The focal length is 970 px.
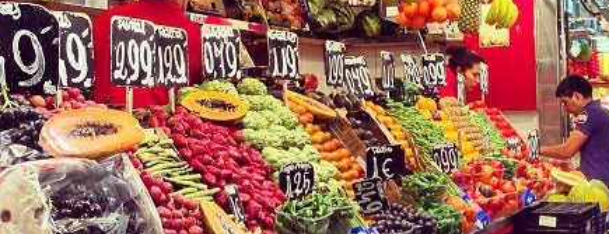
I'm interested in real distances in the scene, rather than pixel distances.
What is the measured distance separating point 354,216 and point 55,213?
1535 millimetres

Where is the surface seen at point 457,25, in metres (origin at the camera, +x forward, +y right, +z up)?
(7.81, 1.23, 0.73)

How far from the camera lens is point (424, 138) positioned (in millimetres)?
5290

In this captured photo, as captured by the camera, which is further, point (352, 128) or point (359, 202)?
point (352, 128)

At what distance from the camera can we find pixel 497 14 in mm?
7743

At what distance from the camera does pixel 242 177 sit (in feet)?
11.5

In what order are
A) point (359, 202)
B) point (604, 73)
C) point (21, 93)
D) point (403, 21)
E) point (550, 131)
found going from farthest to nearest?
point (604, 73), point (550, 131), point (403, 21), point (359, 202), point (21, 93)

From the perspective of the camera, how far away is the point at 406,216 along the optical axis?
12.4 ft

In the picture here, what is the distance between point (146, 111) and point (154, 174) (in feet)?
2.12

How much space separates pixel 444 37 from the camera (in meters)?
8.08

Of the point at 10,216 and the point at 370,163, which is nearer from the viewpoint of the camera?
the point at 10,216

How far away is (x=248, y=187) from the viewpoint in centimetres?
342

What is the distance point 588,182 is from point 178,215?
4.20 m

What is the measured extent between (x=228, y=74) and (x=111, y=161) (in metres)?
1.85

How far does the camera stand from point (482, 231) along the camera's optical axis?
14.7 feet

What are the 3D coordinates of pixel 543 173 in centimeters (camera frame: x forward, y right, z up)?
(602, 149, -35)

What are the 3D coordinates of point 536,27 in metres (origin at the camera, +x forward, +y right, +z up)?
(9.16, 2.20, 0.85)

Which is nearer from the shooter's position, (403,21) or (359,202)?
(359,202)

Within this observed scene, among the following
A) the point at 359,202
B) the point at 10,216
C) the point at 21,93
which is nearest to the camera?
the point at 10,216

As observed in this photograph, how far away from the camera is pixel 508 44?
9248 millimetres

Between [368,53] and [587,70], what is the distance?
5333 millimetres

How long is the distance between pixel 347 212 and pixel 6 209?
1.52 m

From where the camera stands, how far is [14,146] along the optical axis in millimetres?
2338
